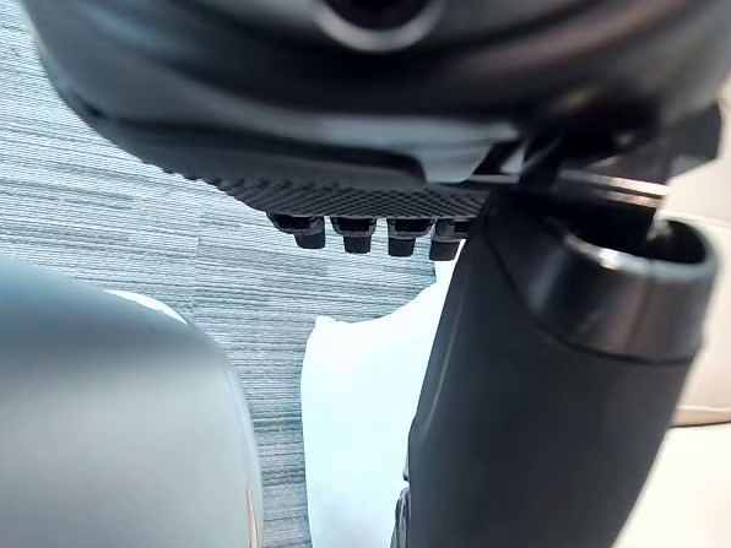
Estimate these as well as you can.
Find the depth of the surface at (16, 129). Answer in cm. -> 57.0 cm
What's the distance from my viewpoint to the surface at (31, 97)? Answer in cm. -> 59.0 cm
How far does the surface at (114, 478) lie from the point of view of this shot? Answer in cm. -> 13.8 cm
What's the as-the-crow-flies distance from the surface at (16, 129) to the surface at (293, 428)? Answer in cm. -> 60.7 cm
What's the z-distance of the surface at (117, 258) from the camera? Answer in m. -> 0.564 m
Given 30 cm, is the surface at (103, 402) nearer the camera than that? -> yes
